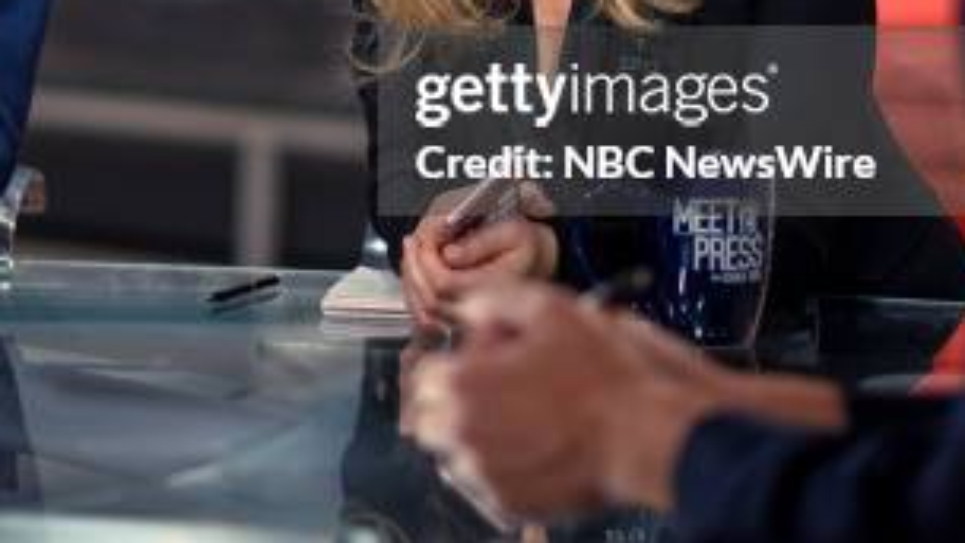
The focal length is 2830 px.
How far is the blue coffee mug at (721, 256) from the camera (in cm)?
205.5
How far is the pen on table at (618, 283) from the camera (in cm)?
146.4
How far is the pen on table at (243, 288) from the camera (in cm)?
228.5
